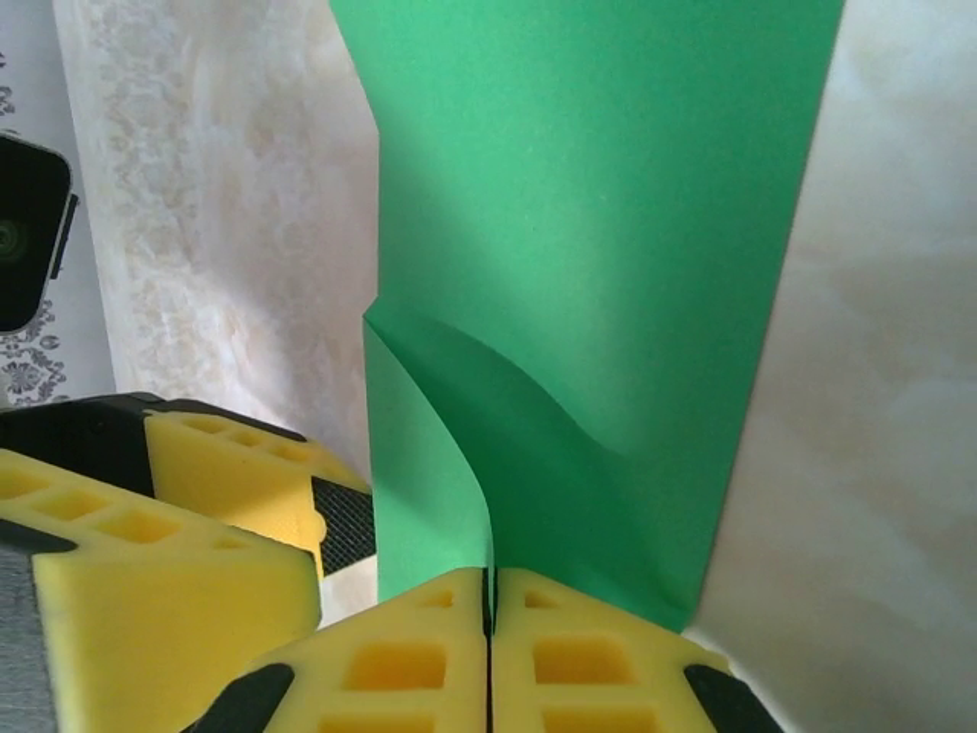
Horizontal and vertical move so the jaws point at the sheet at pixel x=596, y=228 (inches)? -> Translate 0.6 inches right and 2.1 inches up.
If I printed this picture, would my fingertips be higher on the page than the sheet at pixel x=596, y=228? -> No.
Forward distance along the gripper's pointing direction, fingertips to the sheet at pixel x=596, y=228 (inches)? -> 1.0 inches ahead.
